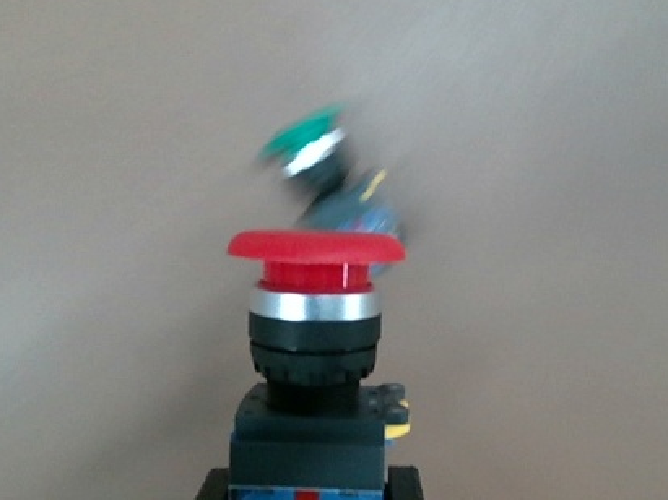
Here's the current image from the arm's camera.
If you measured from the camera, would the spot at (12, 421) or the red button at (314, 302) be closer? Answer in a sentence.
Depth-wise, of the spot at (12, 421) and the red button at (314, 302), the nearer is the red button at (314, 302).
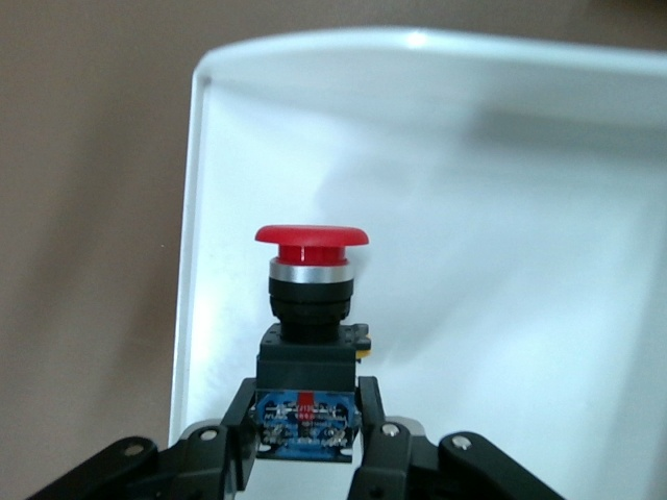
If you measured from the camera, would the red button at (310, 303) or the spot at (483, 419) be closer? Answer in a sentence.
Depth-wise, of the red button at (310, 303) and the spot at (483, 419), the nearer is the red button at (310, 303).
